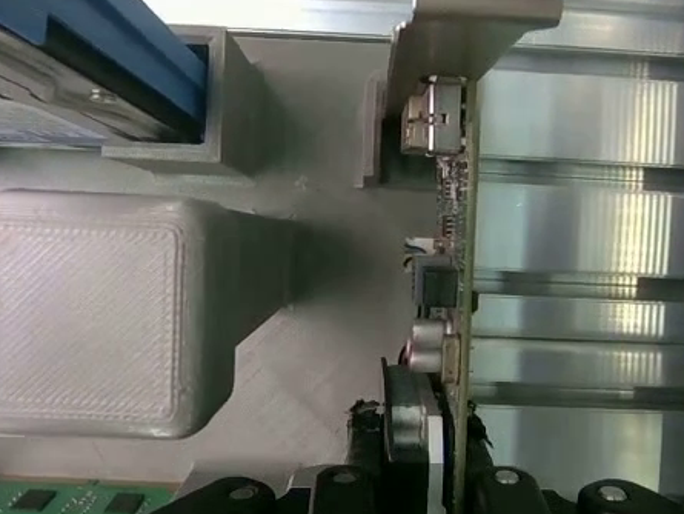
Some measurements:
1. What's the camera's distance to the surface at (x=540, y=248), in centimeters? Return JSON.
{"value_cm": 21.1}
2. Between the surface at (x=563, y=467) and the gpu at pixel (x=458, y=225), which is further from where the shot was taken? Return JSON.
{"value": "surface at (x=563, y=467)"}
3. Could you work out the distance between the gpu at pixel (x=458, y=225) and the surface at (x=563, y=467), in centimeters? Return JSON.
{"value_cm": 13.1}
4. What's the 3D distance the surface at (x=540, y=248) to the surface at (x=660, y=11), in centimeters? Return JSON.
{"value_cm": 9.4}
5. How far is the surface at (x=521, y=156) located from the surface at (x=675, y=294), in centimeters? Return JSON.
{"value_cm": 7.4}
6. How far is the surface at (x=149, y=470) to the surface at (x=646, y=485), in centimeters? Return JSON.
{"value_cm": 17.6}
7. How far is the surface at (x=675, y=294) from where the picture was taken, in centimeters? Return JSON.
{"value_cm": 20.8}
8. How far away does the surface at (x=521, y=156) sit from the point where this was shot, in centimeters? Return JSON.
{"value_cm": 20.9}
